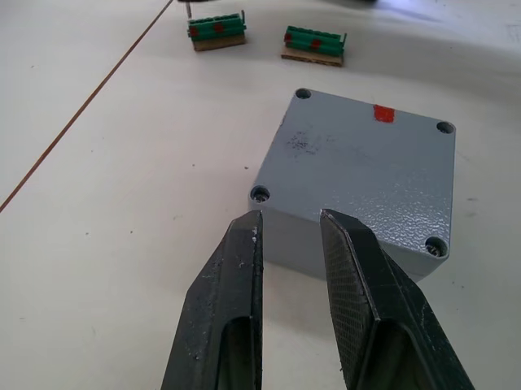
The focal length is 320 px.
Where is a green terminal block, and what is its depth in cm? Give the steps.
Position in the image: (220, 32)
Edges: (189, 36), (245, 27)
Size in pixels = sqrt((245 - 189)^2 + (36 - 27)^2) = 57 px
Real size: about 4.6 cm
Depth = focal length * real size / size in pixels = 320 * 4.6 / 57 = 25.8 cm
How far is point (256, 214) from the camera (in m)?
0.09
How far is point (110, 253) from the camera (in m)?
0.17
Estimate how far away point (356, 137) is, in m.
0.14
